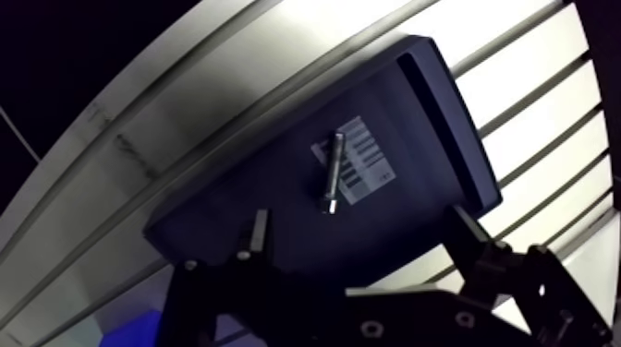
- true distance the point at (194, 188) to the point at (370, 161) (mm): 110
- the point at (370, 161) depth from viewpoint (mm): 222
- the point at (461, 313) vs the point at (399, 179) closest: point at (461, 313)
